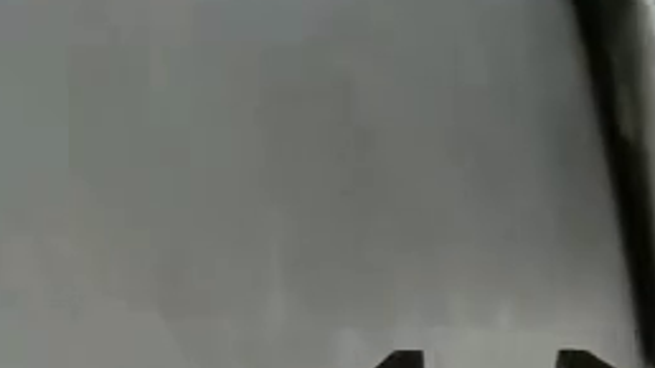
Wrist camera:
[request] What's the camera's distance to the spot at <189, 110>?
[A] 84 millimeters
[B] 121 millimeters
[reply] B
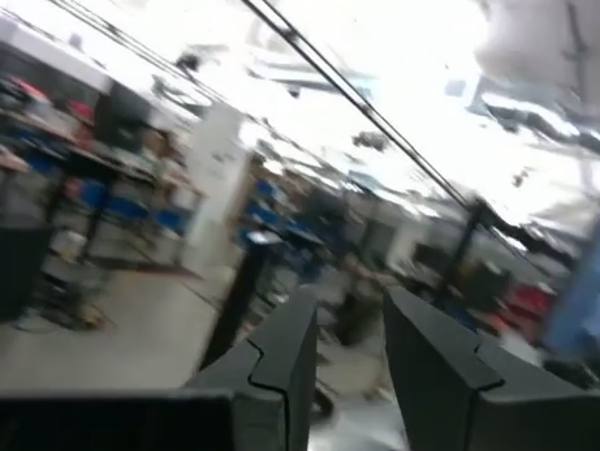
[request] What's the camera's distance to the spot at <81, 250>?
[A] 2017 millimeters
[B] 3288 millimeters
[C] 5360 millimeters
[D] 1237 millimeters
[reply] B
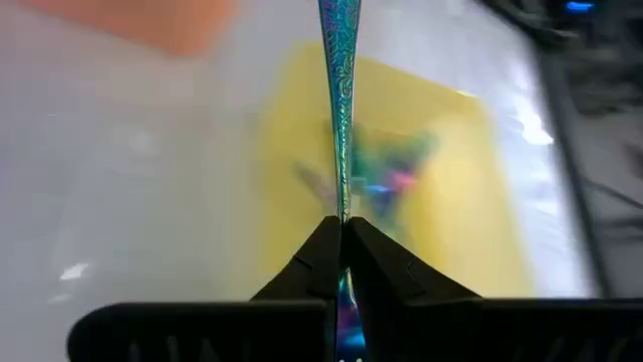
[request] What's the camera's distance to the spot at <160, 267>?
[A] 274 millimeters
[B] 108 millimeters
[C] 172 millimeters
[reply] C
